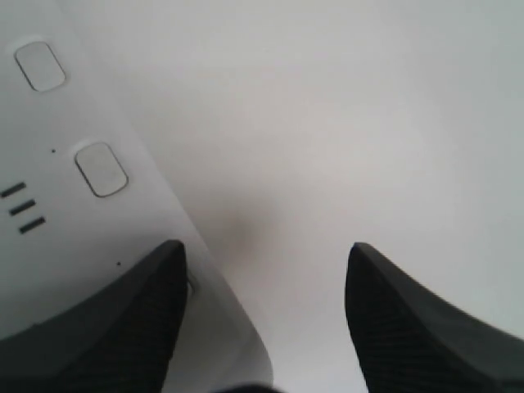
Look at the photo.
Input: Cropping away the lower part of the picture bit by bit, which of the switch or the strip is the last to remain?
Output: the switch
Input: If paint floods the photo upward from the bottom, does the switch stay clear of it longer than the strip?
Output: yes
